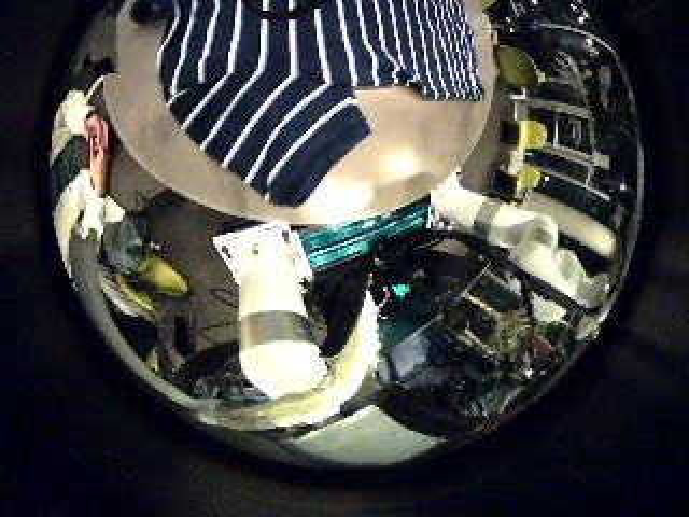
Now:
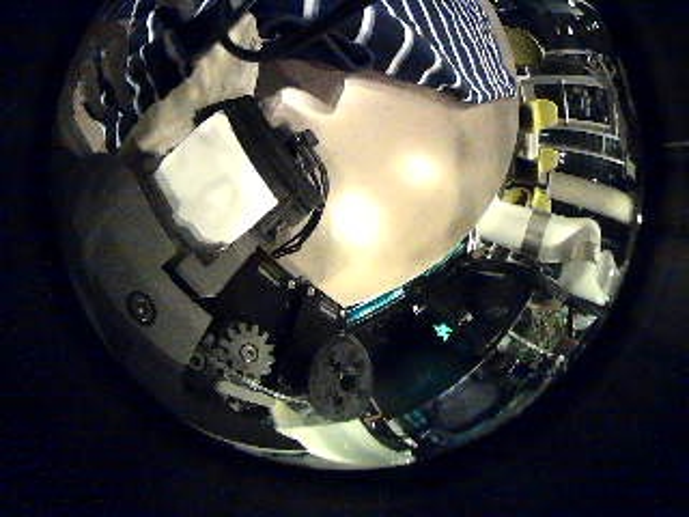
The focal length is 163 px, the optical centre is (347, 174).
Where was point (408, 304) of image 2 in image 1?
[368, 259]
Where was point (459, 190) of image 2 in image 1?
[413, 159]
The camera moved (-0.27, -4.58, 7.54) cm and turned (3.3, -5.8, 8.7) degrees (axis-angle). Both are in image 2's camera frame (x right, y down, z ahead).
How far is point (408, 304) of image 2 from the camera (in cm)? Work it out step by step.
Match in image 1: (368, 259)
Lens distortion: too large to triangulate
Depth ≈ 23.7 cm
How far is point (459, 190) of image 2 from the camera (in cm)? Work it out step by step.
Match in image 1: (413, 159)
Lens distortion: too large to triangulate
Depth ≈ 16.3 cm
